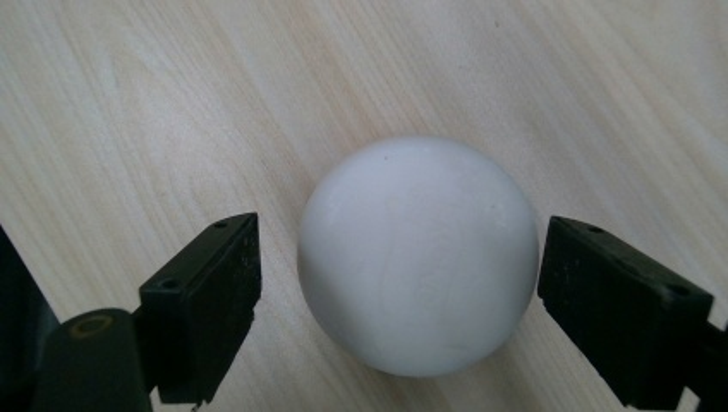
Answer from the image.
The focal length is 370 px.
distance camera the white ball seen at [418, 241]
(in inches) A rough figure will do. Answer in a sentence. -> The white ball seen at [418, 241] sits 4 inches from the camera.
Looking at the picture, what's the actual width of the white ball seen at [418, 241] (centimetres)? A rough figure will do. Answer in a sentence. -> The span of the white ball seen at [418, 241] from edge to edge is 6 centimetres.
